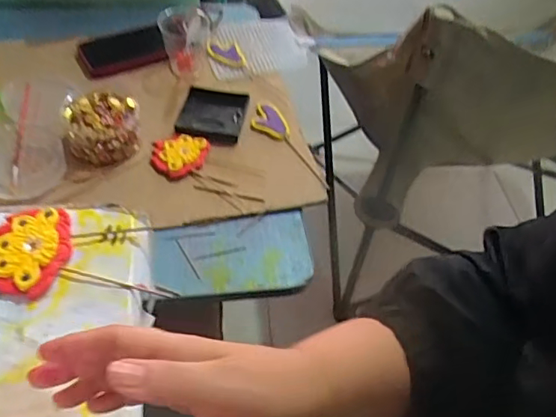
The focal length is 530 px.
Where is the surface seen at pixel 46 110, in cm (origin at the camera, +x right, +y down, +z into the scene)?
(-32.0, -13.6, 73.2)

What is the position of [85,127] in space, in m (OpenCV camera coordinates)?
(-0.247, -0.104, 0.680)

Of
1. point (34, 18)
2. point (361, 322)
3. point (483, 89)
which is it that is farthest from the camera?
point (34, 18)

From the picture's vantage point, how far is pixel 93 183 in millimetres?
675

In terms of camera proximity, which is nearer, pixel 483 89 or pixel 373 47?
pixel 483 89

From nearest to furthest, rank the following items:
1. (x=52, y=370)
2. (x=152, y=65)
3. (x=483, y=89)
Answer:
(x=52, y=370) → (x=483, y=89) → (x=152, y=65)

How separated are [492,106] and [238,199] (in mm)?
344

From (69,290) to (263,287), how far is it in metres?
0.246

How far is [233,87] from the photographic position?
824mm

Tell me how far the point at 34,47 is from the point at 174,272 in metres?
0.466

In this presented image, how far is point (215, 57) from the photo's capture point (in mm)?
867

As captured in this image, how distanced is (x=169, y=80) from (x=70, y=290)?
49.2 centimetres

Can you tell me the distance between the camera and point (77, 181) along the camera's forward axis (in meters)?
0.674

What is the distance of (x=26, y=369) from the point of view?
0.373 metres

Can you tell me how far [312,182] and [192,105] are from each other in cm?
21.4

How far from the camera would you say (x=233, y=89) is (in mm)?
823

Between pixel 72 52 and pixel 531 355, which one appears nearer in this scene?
pixel 531 355

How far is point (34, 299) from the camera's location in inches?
15.91

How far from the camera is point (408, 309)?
1.084ft

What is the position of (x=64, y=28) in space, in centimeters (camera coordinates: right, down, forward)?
(-39.2, -33.0, 97.3)

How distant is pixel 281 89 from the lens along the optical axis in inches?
33.92

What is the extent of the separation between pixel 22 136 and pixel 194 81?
0.890 ft

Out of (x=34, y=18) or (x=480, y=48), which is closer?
(x=480, y=48)
